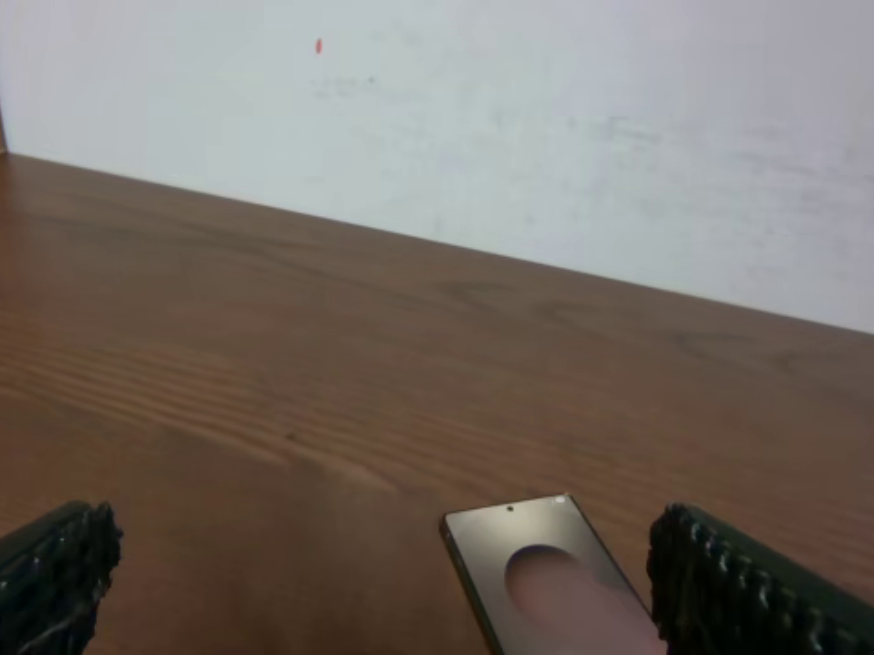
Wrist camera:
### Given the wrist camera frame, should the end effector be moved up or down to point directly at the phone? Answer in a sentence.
The gripper should go down.

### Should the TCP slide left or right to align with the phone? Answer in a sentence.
For the phone, it's right.

